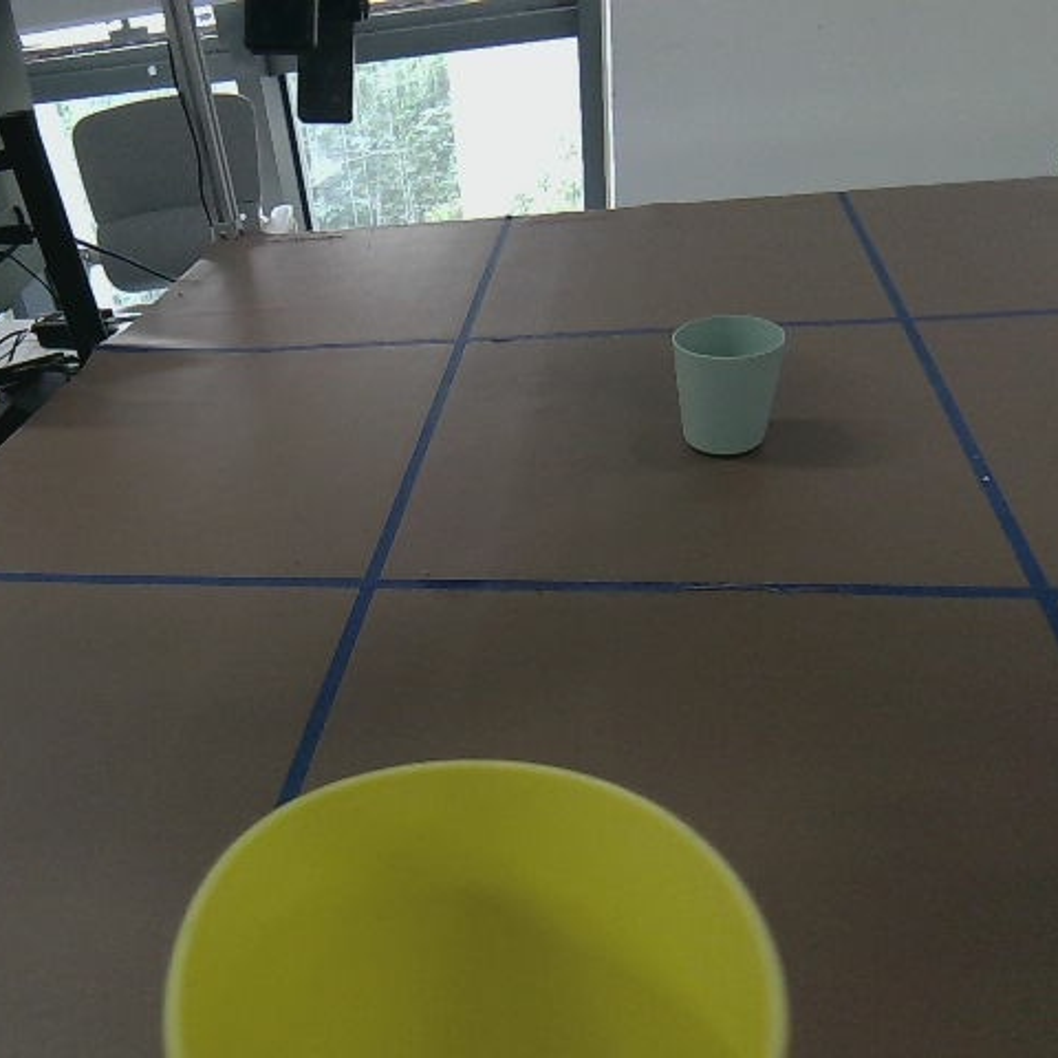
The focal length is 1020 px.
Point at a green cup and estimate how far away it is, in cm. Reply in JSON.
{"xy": [726, 353], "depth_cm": 76.6}
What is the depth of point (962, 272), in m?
0.981
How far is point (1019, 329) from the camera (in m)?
0.868
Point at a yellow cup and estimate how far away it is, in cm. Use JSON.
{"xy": [446, 871], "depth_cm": 16.8}
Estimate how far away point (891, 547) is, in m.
0.640
